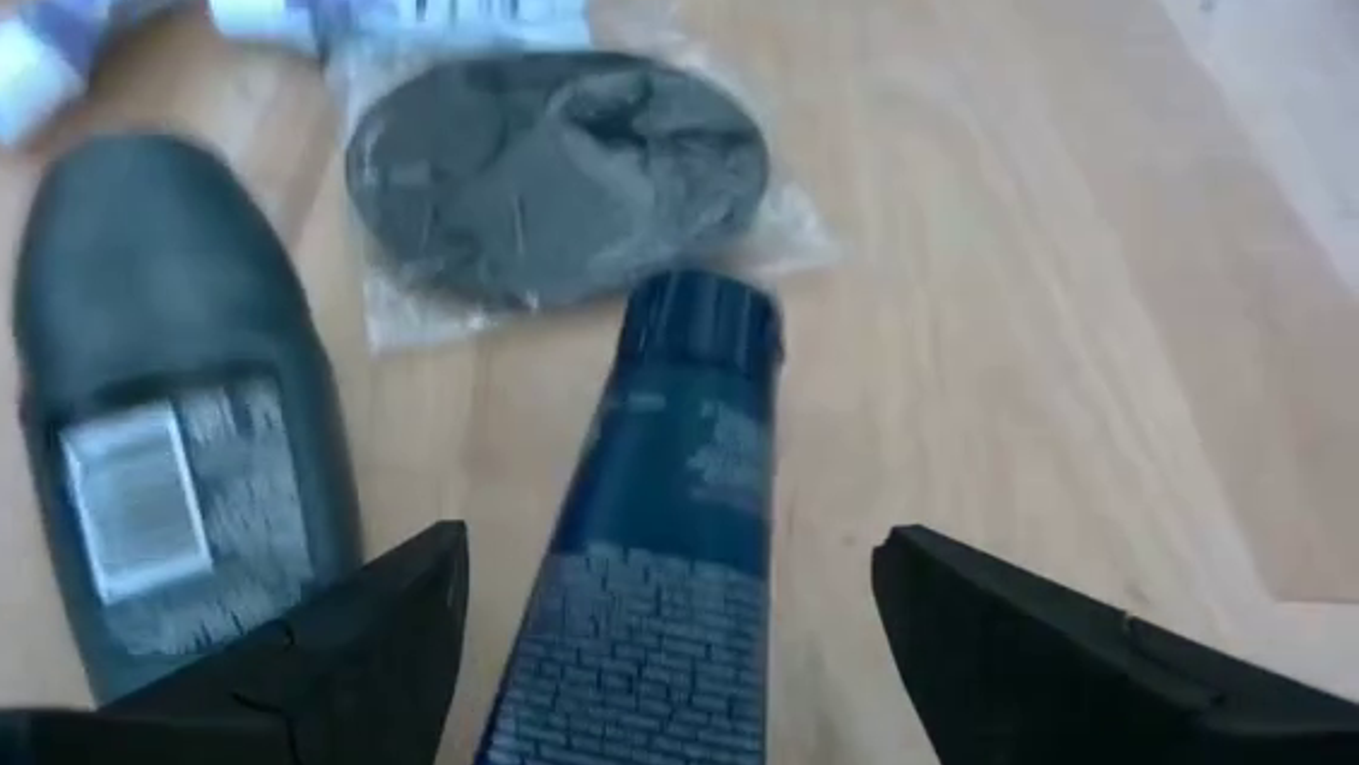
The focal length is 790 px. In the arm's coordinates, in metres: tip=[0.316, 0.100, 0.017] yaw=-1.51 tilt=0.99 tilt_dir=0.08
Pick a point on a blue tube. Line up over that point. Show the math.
Blue tube: at (648, 580)
Spot straight below the gripper: (669, 562)
Offset right in the picture ≈ -0.003 m
Offset up in the picture ≈ -0.003 m
Picture right, in the arm's axes = (cos(yaw), sin(yaw)) = (cos(-1.51), sin(-1.51)) = (0.061, -0.998)
Picture up, in the arm's axes = (-sin(yaw), cos(yaw)) = (0.998, 0.061)
Move = offset right × picture right + offset up × picture up = -0.003 × (0.061, -0.998) + (-0.003) × (0.998, 0.061) = (-0.003, 0.003) m
New position = tip + move = (0.316, 0.100) + (-0.003, 0.003) = (0.313, 0.103) m
Length of the move = √((-0.003)² + 0.003²) = 0.004 m
Lined up before the move (within 0.02 m)? 0.004 < 0.02, so yes
